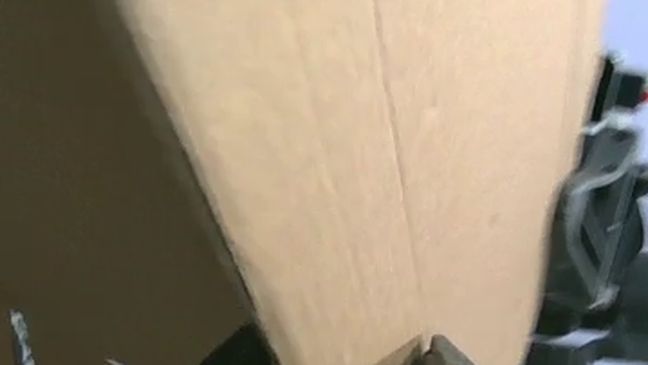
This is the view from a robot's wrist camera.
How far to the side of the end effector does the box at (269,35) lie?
1 cm to the left

